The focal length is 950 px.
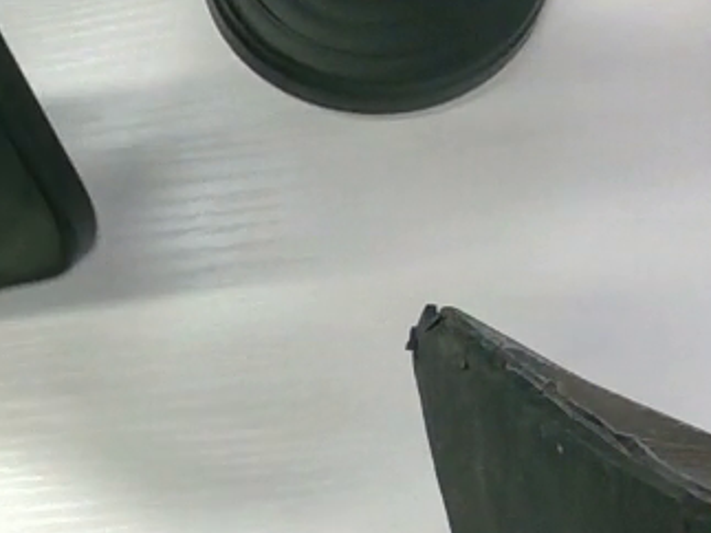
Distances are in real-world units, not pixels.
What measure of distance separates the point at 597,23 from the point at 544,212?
67 mm

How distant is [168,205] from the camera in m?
0.290

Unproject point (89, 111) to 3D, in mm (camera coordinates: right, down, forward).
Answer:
(-85, -50, 294)

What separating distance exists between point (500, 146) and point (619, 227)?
0.137 ft

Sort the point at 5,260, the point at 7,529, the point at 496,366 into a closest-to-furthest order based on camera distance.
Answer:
the point at 496,366 < the point at 5,260 < the point at 7,529

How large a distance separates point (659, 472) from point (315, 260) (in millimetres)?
204

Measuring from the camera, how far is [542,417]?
108 millimetres

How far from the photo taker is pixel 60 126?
0.292 metres

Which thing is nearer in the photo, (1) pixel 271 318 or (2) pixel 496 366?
(2) pixel 496 366

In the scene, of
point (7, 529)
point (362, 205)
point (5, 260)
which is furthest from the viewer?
point (362, 205)

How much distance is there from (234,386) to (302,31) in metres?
0.111

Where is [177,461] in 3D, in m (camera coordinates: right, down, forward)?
(-0.051, 0.056, 0.271)

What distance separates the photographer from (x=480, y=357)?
0.417ft

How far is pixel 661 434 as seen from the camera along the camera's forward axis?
103 millimetres

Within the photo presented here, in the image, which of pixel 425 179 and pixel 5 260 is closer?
pixel 5 260

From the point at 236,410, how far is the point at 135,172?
0.080 m

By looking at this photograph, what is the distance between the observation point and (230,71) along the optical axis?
303 millimetres

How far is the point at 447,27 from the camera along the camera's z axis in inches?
11.89

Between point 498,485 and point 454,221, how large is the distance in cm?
18.2

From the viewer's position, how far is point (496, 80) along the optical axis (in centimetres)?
31.2

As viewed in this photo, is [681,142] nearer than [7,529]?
No

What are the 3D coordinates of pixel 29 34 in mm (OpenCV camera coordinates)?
(-107, -77, 299)

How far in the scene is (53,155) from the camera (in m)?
0.147
